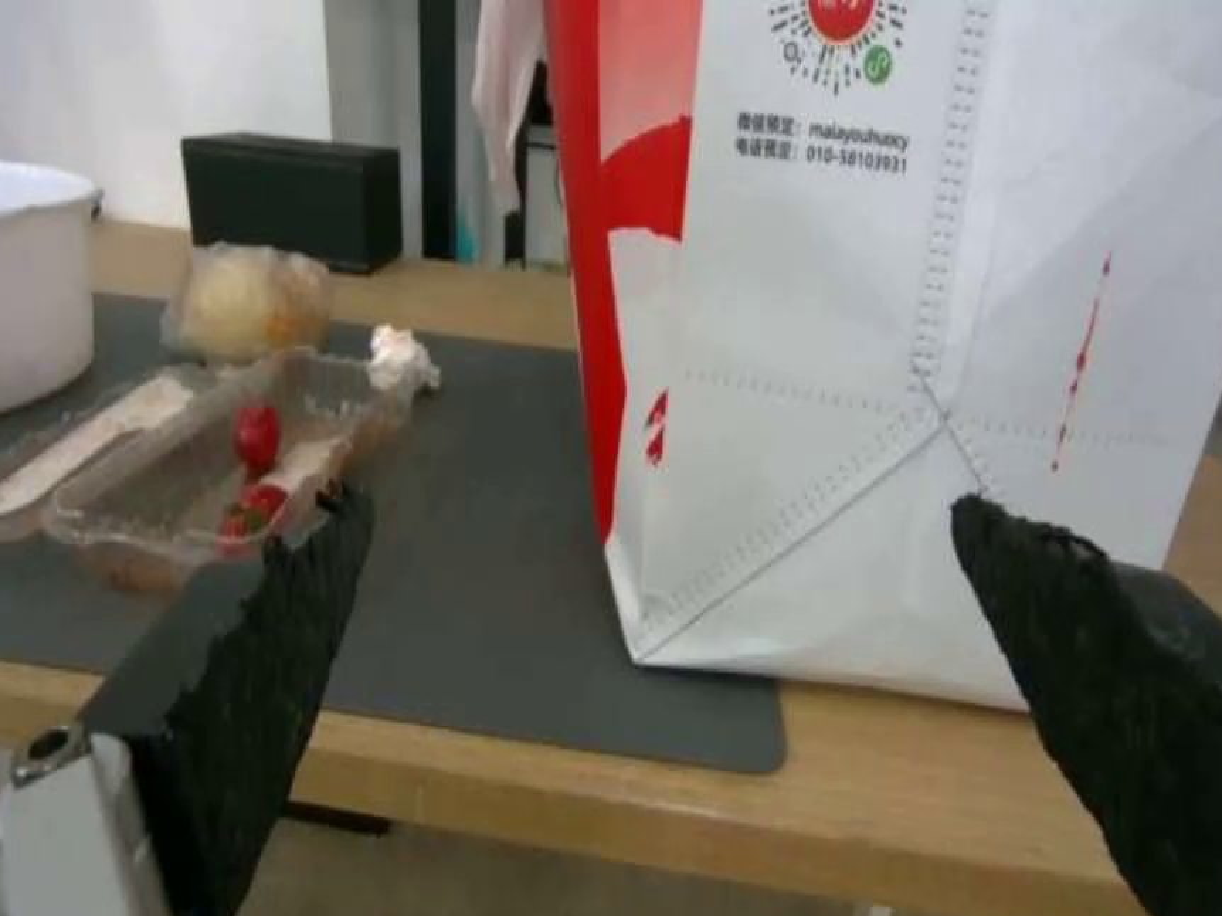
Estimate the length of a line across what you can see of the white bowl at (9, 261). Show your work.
Real size ≈ 16.2 cm
Edge pixels: (9, 163), (9, 407)
Size in the image = 407 - 163 = 244 px
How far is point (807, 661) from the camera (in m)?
0.275
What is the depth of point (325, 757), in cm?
25.0
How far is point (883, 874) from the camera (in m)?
0.239
